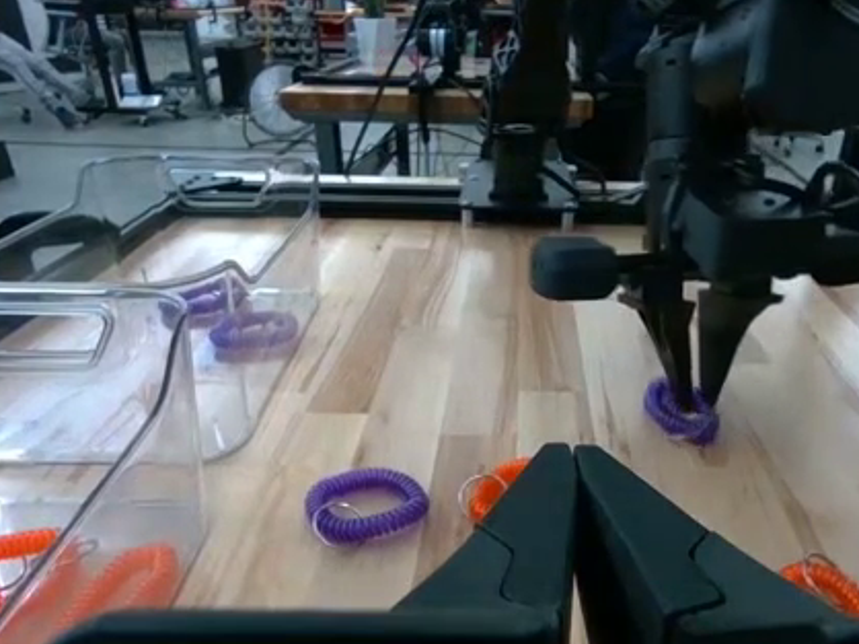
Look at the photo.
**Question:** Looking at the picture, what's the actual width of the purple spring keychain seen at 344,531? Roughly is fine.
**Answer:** about 53 millimeters

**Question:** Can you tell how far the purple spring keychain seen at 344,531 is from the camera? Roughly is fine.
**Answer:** about 294 millimeters

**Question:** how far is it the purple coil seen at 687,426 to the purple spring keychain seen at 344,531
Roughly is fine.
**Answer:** about 193 millimeters

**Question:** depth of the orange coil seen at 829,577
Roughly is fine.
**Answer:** about 272 millimeters

